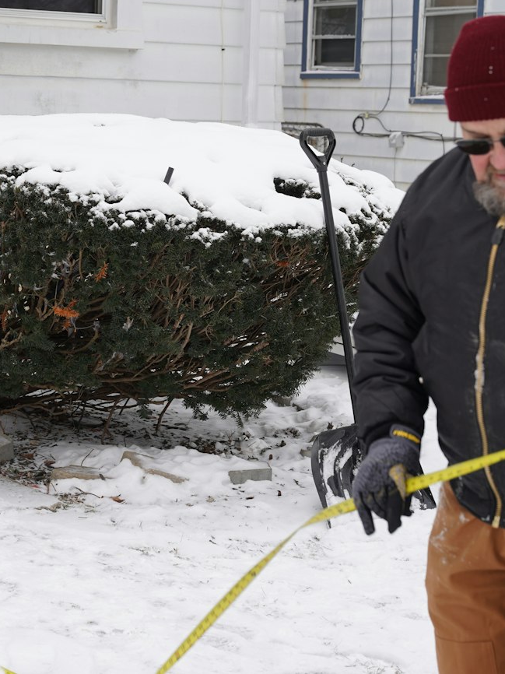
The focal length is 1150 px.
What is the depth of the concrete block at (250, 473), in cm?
514.1
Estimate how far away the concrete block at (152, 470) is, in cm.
510.9
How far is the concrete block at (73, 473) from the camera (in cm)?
501.2
